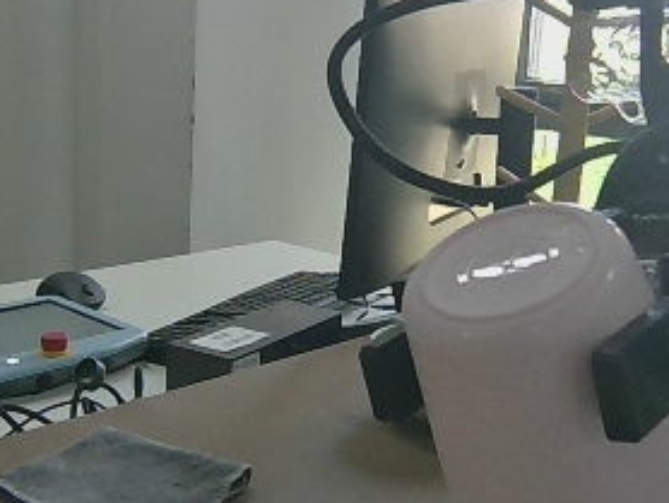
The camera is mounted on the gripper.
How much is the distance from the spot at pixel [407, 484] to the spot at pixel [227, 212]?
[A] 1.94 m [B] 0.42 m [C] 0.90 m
A

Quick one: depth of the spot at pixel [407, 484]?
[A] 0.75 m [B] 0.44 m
A

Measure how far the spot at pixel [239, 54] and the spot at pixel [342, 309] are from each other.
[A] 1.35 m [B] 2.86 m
A

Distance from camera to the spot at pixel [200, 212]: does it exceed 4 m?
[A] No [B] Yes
A

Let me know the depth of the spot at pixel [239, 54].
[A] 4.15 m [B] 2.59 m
B

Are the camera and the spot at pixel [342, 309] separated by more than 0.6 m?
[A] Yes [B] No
A

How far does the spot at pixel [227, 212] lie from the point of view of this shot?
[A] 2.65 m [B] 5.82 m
A

